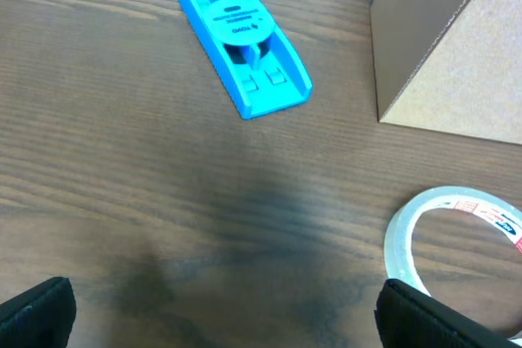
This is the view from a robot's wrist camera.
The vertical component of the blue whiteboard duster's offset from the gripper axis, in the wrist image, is 4.7 centimeters up.
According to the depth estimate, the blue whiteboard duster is 23.3 centimeters from the camera.
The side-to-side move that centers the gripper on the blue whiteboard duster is 2.3 centimeters right.
